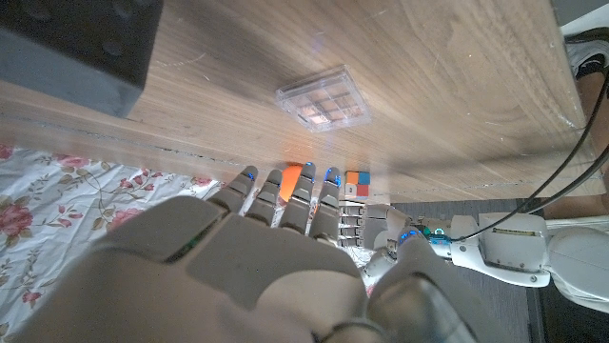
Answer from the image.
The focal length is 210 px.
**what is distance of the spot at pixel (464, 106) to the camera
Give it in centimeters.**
20.1 cm

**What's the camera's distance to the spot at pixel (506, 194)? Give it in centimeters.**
58.1 cm

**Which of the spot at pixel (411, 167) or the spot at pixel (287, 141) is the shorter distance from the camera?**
The spot at pixel (287, 141)

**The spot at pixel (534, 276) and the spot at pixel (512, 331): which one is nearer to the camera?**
The spot at pixel (534, 276)

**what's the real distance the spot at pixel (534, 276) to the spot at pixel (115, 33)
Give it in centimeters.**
47.0 cm

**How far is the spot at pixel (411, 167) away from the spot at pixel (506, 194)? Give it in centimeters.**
40.2 cm

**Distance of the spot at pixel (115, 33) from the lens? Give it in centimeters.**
10.7 cm

